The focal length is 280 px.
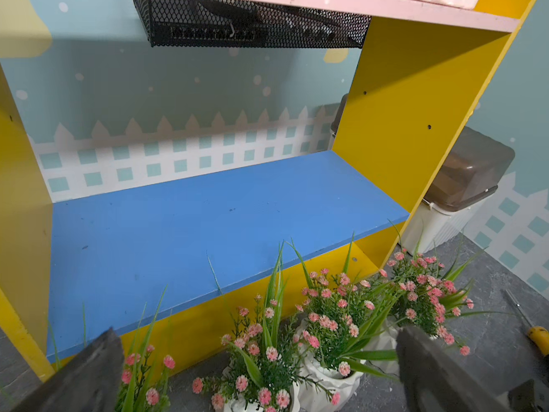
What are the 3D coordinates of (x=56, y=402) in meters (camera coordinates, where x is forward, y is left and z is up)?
(0.065, 0.052, -0.043)

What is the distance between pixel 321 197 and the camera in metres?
0.461

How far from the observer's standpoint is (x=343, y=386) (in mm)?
323

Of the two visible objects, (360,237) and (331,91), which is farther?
(331,91)

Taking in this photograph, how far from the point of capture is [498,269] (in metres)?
0.624

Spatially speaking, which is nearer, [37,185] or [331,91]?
[37,185]

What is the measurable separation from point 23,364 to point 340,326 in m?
0.391

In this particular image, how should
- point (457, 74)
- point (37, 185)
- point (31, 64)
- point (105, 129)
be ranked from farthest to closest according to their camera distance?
1. point (105, 129)
2. point (31, 64)
3. point (457, 74)
4. point (37, 185)

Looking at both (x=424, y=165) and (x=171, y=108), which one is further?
(x=171, y=108)

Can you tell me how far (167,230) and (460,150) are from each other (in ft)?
1.606

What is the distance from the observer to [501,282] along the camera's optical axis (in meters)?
0.599

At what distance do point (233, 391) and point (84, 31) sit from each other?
1.711ft

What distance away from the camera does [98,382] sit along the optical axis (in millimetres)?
81

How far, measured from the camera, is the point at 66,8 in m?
0.388

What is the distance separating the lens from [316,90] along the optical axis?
72.7cm

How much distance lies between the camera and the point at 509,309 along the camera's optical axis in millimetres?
550

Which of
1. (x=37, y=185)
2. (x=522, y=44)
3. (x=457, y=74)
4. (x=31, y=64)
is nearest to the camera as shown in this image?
(x=37, y=185)

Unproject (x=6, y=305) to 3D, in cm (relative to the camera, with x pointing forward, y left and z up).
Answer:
(18.0, 18.2, -6.3)

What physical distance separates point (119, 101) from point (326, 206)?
1.382 feet

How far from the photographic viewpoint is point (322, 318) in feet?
0.943

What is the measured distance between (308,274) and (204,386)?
15.1cm

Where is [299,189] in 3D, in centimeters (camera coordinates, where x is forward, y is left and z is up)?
(46.6, -4.0, 2.7)

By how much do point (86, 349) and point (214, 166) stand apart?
642 millimetres
